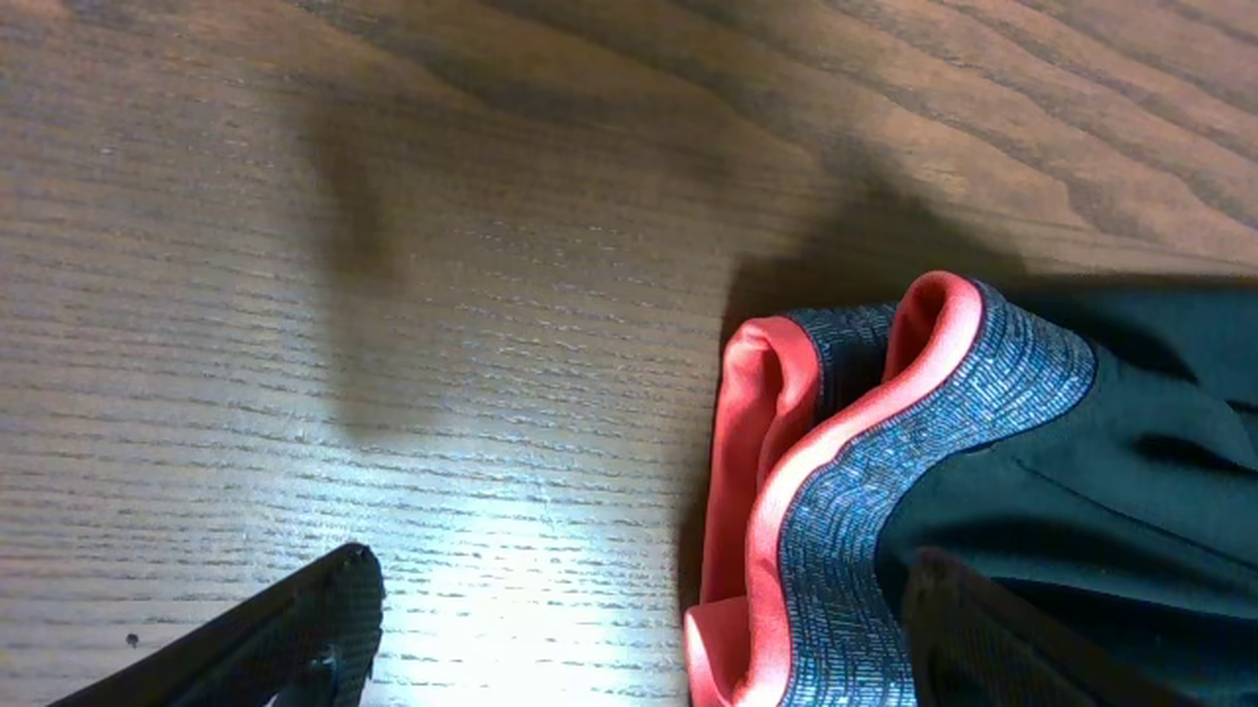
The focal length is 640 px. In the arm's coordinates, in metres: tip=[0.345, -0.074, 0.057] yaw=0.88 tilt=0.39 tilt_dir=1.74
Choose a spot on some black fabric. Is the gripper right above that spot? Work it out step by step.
Black fabric: pixel (1097, 509)
Going straight down, the gripper lands at: (559, 444)
Gap right in the image ≈ 0.161 m
Gap up in the image ≈ -0.027 m
Image right, in the arm's axes = (cos(yaw), sin(yaw)) = (cos(0.88), sin(0.88)) = (0.637, 0.771)
Image up, in the arm's axes = (-sin(yaw), cos(yaw)) = (-0.771, 0.637)
Move = gap right × image right + gap up × image up = 0.161 × (0.637, 0.771) + (-0.027) × (-0.771, 0.637) = (0.123, 0.107) m
Goal = tip + move = (0.345, -0.074) + (0.123, 0.107) = (0.468, 0.033) m
Distance to move = √(0.123² + 0.107²) = 0.163 m
Lined up (within 0.02 m)? 0.163 ≥ 0.02, so no
